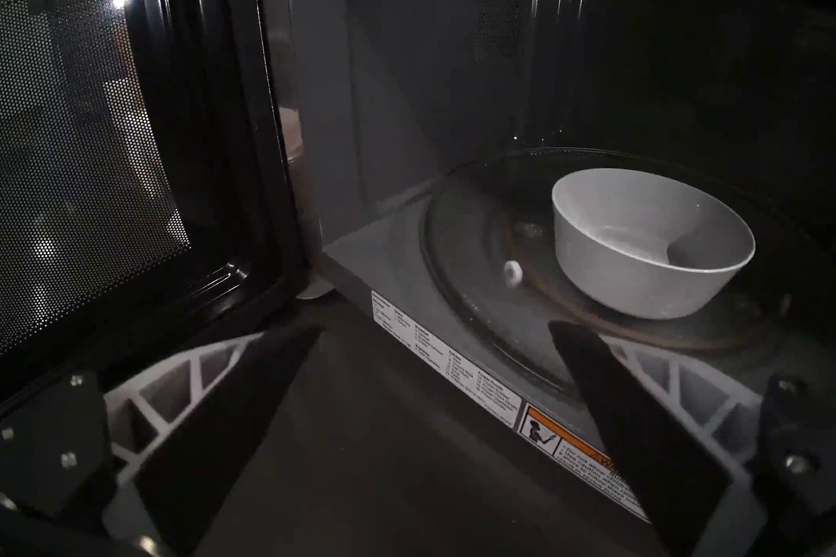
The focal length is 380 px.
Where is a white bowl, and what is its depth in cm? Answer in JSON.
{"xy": [651, 239], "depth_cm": 26.1}
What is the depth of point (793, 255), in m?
0.254
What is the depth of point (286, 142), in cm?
23.9
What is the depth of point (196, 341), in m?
0.213
